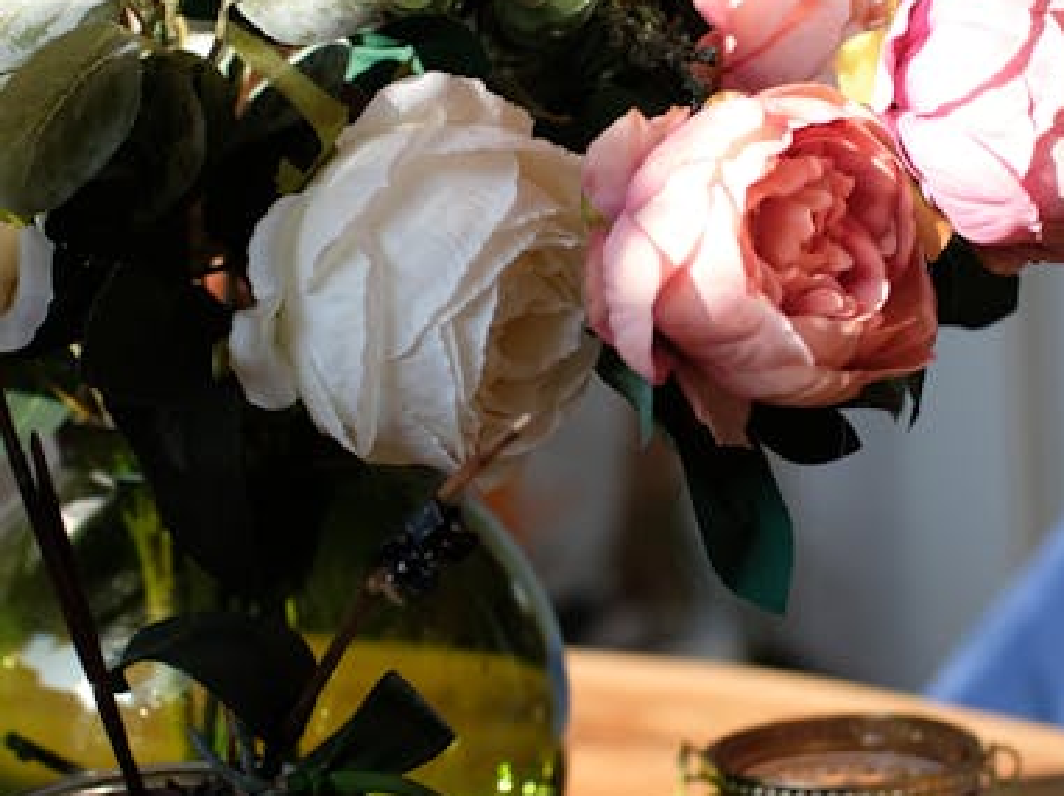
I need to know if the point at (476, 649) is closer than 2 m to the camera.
Yes.

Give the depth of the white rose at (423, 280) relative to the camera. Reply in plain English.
It's 0.970 m away.

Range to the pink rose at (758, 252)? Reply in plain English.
Somewhere near 0.963 m.

